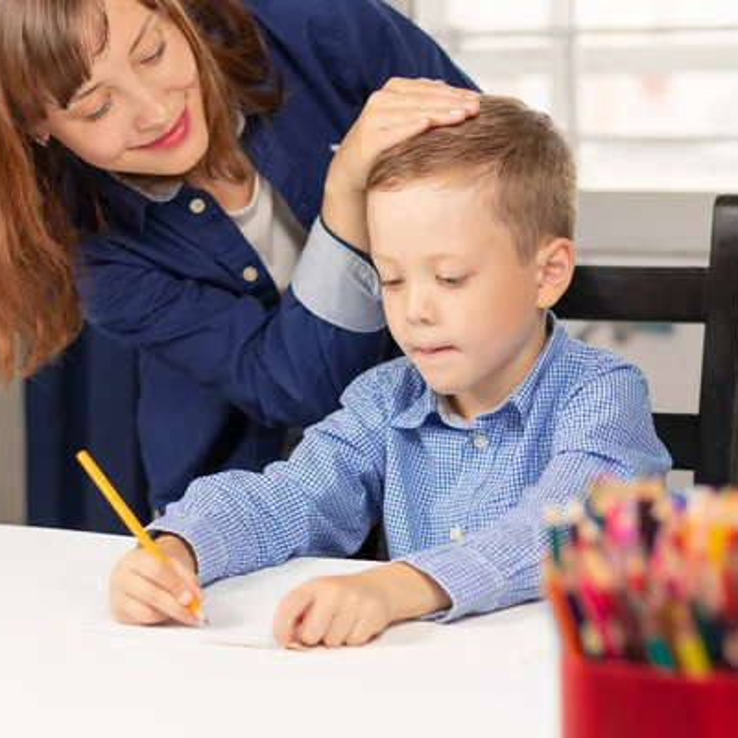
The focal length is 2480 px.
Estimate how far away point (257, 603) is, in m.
1.694
